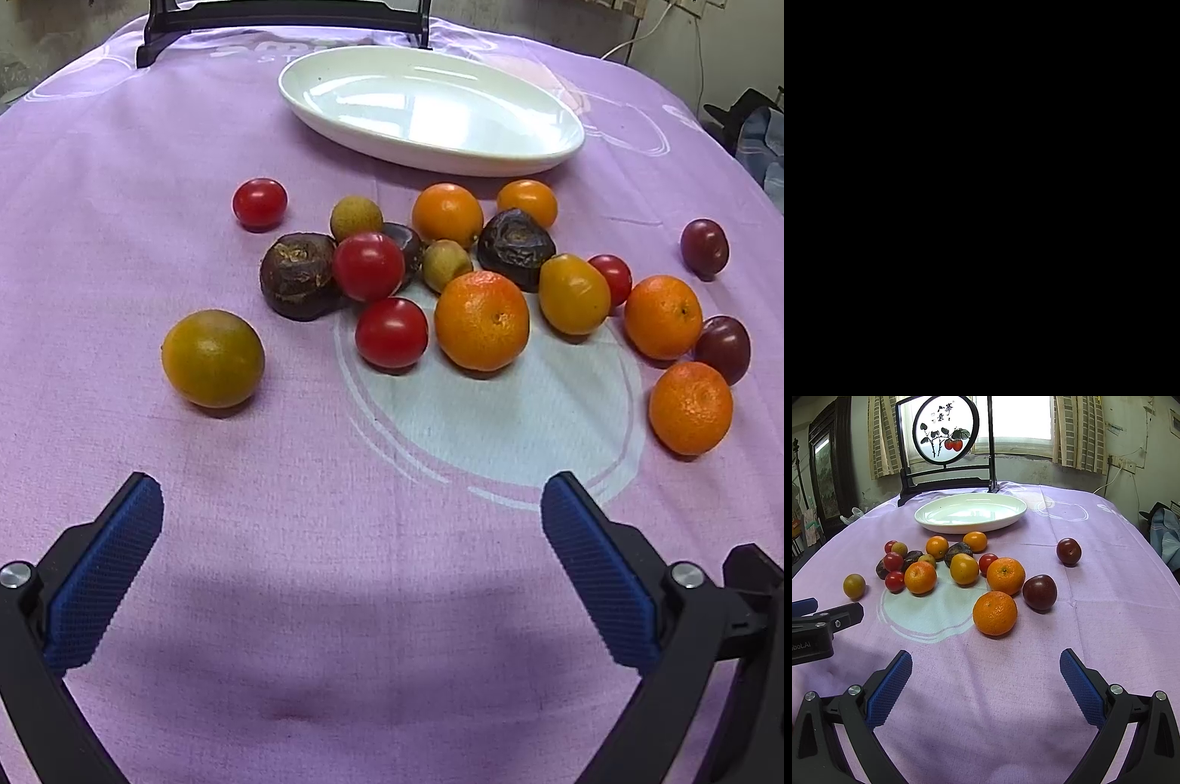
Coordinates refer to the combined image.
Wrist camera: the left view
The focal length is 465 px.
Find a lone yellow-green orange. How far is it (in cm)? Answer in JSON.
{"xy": [212, 358], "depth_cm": 16.2}
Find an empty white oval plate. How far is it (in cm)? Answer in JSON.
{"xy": [433, 113], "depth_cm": 36.3}
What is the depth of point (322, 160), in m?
0.304
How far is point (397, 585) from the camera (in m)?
0.144
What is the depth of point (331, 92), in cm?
37.2
